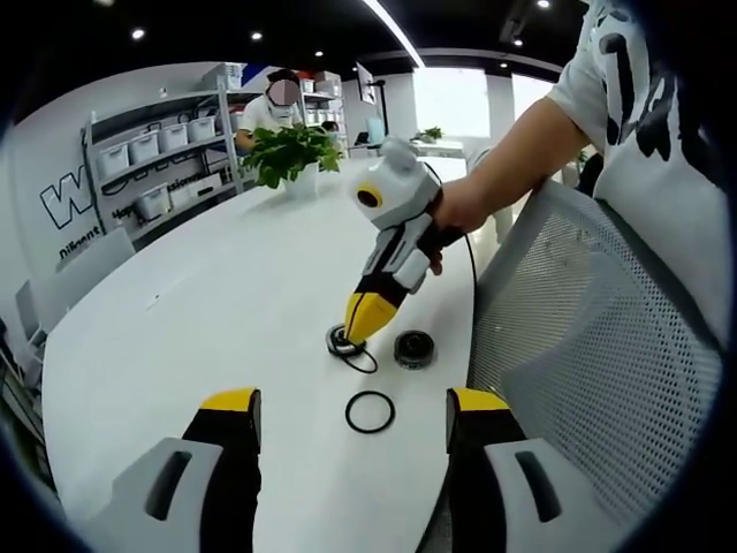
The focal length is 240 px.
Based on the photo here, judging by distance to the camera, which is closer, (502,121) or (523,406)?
(523,406)

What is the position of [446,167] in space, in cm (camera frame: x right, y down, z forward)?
(45.4, -62.4, 119.7)

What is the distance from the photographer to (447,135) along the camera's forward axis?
4288 millimetres

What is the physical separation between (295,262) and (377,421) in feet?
1.106

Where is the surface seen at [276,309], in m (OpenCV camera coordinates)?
(-0.128, 0.042, 0.341)

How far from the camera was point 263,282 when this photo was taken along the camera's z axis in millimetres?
403

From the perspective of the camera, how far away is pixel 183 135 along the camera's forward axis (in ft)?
4.834

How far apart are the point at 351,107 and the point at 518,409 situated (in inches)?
223.79

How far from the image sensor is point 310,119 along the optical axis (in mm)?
3178

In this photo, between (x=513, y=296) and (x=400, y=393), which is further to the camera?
(x=513, y=296)

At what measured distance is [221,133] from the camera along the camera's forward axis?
195.1cm

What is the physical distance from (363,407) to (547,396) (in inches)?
6.87

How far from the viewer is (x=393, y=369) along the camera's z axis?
0.795 feet

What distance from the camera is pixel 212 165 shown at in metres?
2.302

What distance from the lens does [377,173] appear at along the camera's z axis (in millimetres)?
208

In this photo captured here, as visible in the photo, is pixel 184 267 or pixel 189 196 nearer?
pixel 184 267

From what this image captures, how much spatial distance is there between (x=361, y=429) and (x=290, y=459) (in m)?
0.070
